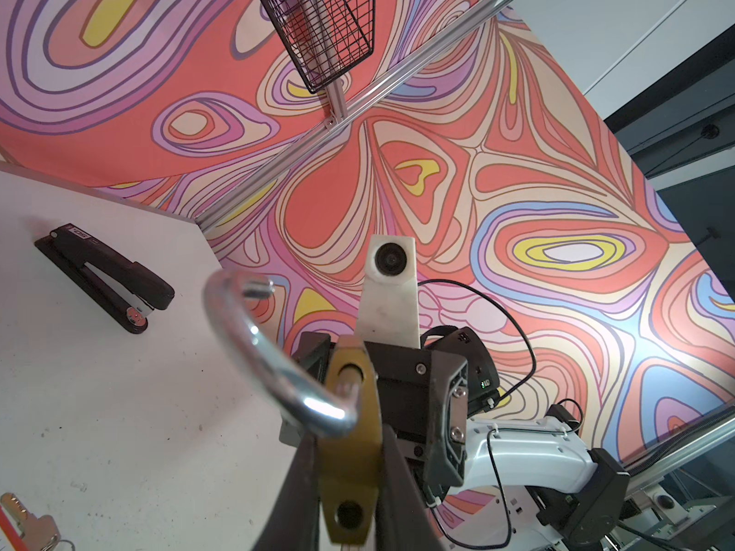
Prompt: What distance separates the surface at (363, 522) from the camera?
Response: Around 62 mm.

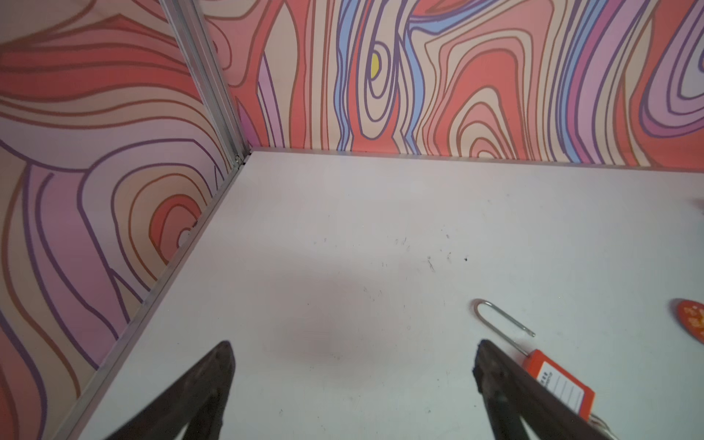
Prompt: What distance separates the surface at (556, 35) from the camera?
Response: Around 346 mm.

